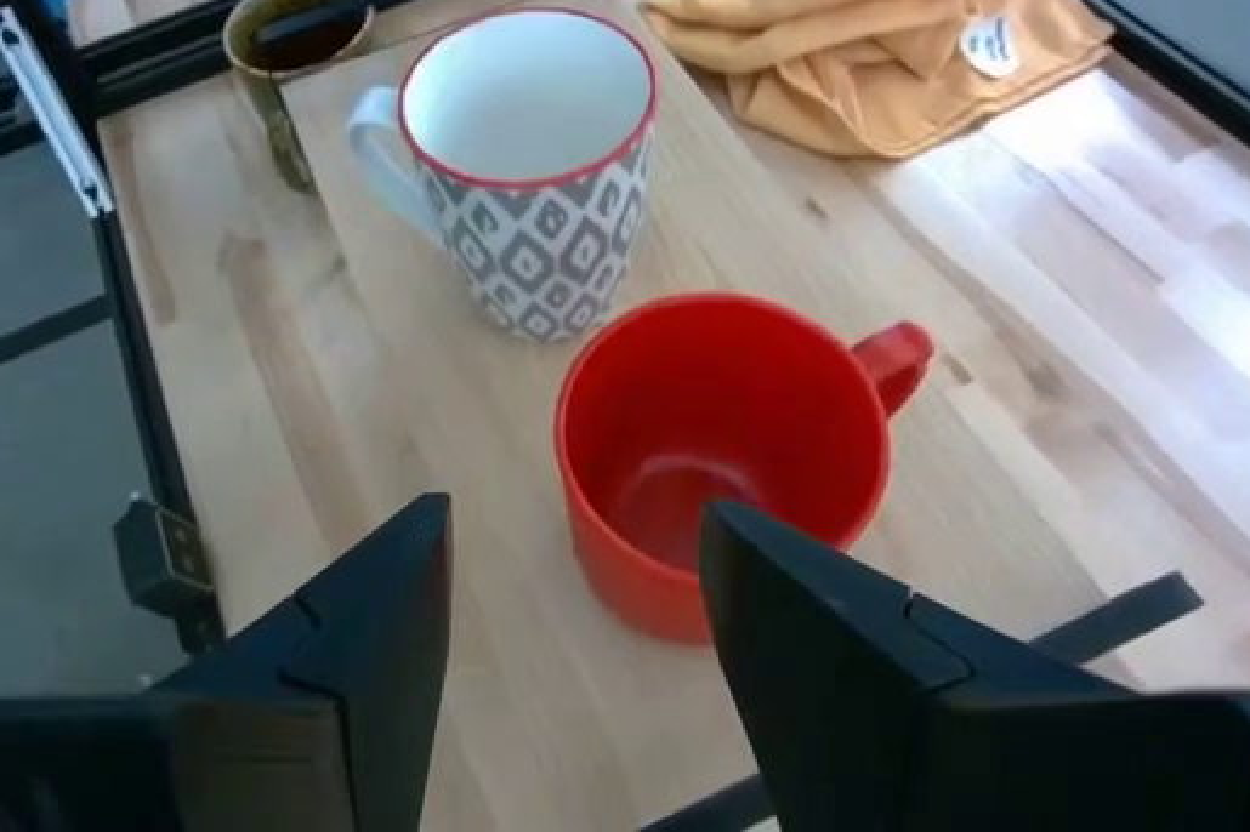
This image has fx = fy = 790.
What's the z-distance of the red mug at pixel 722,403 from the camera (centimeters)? Roughly 25.9cm.
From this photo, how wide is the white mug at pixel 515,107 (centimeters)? Looks like 9.4cm.
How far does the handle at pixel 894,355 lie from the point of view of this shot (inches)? Around 9.0in.
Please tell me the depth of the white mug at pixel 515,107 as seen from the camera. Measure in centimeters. About 27.0cm.
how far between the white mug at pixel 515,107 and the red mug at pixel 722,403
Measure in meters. Best guess: 0.122m.
